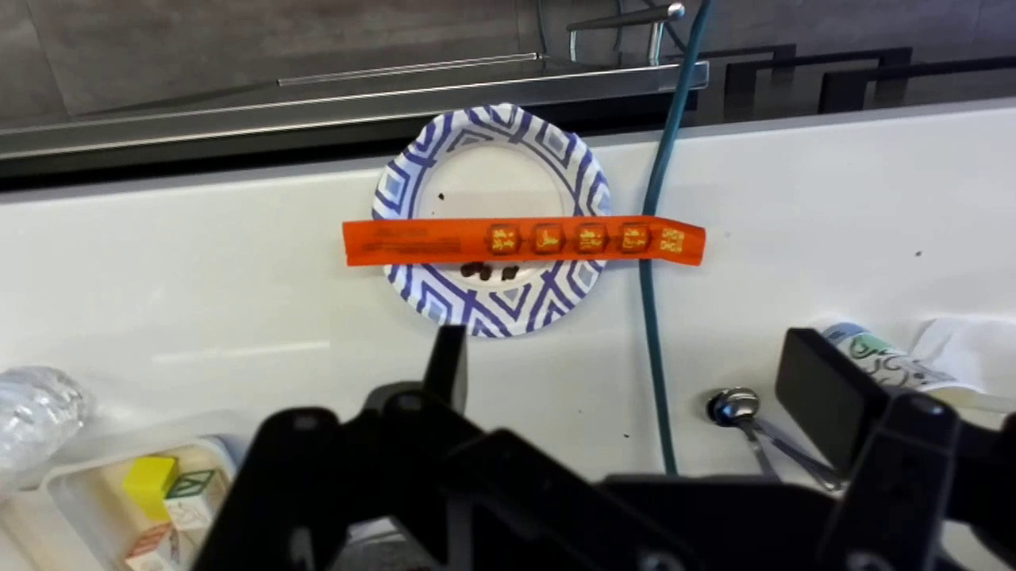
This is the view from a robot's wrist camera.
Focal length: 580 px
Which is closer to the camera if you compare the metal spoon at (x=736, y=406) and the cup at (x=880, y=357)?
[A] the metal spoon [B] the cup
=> B
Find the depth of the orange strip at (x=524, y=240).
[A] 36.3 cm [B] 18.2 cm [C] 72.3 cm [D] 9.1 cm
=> A
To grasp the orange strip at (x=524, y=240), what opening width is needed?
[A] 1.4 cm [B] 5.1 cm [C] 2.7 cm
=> C
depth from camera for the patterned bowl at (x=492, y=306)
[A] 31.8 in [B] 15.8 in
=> B
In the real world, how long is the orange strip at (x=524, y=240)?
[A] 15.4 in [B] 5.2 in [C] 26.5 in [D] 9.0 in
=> D
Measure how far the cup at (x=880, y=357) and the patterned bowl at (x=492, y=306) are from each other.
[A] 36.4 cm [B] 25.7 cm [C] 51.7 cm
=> B
